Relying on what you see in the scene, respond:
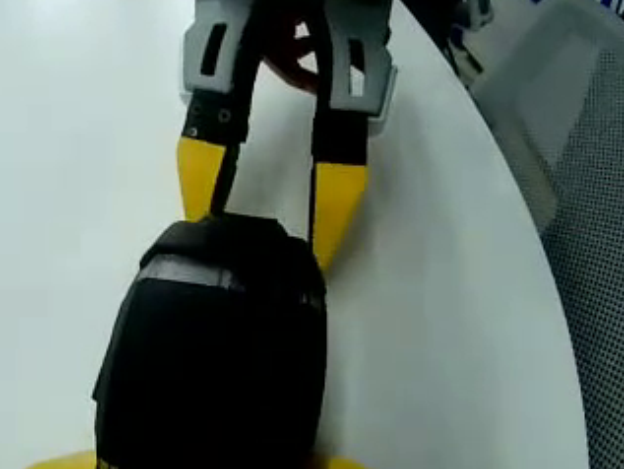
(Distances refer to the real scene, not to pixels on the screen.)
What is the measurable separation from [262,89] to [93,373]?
0.23 meters

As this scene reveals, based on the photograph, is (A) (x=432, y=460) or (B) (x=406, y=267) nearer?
(A) (x=432, y=460)

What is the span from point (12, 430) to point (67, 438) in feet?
0.08

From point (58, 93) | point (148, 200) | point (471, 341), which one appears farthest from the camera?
point (58, 93)

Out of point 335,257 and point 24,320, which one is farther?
point 335,257

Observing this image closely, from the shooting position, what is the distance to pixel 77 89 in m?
0.27

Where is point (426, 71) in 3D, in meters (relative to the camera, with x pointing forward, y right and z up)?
(0.357, 0.110, 0.147)

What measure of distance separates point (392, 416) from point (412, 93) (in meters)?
0.25

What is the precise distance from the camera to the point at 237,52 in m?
0.17

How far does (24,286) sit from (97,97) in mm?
168

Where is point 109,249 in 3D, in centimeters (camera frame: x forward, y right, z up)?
(18.2, -9.6, -0.7)

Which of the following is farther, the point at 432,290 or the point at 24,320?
the point at 432,290

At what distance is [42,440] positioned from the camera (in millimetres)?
119

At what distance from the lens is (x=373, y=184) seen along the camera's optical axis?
0.786ft

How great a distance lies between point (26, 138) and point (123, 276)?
14.7 centimetres

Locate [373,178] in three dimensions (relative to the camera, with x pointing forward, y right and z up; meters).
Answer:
(0.242, 0.036, 0.032)

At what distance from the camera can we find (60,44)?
0.33m

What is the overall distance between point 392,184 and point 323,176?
7.1 cm

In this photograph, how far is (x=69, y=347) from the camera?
0.482ft

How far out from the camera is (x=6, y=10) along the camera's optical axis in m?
0.43

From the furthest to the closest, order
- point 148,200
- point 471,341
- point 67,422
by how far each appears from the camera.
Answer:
point 148,200
point 471,341
point 67,422

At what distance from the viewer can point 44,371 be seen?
0.451 ft

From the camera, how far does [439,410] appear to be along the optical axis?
0.16m
